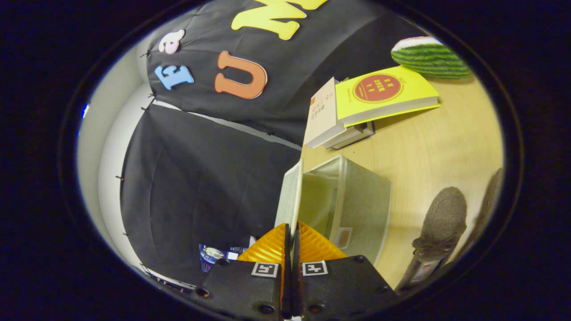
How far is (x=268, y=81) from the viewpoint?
62.1 cm

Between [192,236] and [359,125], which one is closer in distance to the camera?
[359,125]

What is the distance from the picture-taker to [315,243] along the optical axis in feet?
0.322

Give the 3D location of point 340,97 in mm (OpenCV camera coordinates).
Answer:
(144, -224, 358)

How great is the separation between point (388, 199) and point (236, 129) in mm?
1046

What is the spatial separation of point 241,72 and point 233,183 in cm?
81.1

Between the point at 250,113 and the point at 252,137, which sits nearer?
the point at 250,113

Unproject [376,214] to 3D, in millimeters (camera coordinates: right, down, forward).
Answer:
(151, 96, 211)

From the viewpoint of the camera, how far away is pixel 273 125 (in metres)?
0.972

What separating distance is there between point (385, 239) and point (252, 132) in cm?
108.9

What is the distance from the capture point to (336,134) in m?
0.386

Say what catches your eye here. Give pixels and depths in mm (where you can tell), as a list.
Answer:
- wooden table [428,147]
- yellow book [384,92]: 252 mm
- storage box lid [289,196]

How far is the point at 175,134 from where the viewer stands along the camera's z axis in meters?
0.892

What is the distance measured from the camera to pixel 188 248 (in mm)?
718

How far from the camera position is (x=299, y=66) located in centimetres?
49.6

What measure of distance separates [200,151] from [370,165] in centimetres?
105.4

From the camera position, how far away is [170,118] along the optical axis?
0.899m

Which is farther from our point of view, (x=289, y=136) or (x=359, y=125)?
(x=289, y=136)
